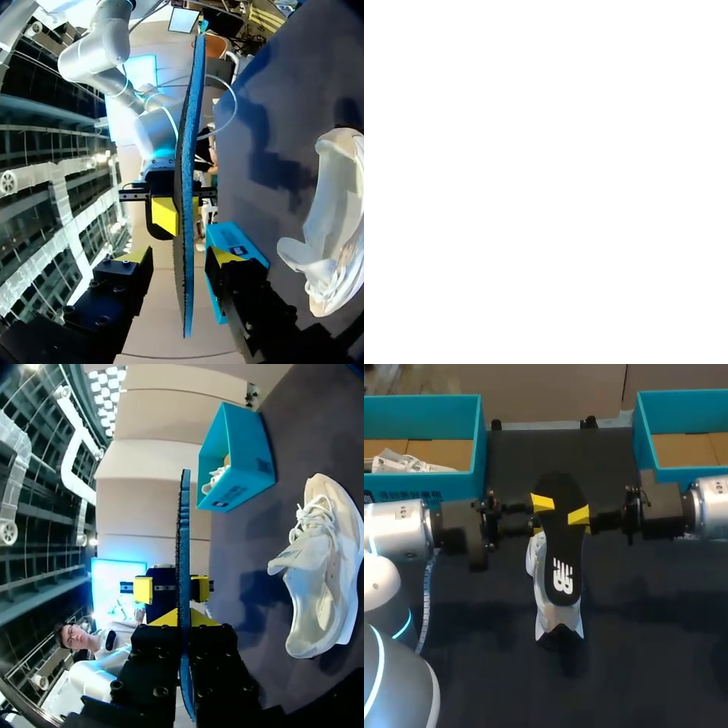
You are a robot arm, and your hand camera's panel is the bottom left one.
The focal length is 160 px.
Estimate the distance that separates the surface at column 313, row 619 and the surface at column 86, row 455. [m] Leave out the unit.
7.57
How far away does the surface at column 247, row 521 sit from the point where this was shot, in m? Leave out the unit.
0.51
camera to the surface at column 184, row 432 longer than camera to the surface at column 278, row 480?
Yes
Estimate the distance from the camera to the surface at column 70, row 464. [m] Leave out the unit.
4.06
